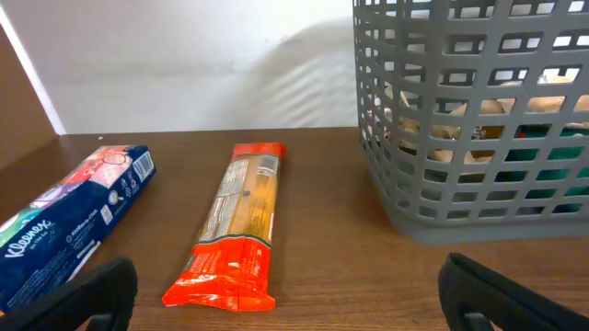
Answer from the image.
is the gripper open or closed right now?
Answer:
open, fingers apart
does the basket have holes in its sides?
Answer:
yes, its sides are covered in rows of holes.
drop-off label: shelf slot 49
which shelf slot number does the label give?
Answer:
the label gives shelf slot 49.
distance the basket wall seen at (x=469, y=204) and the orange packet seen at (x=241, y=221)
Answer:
22.8 centimeters.
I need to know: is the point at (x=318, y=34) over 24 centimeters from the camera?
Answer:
Yes.
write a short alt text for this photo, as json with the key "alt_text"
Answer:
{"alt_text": "a gripper over a brown table with a kleenex pack, a shiny orange packet and a grey plastic basket"}
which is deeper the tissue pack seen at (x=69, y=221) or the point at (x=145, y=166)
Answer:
The point at (x=145, y=166).
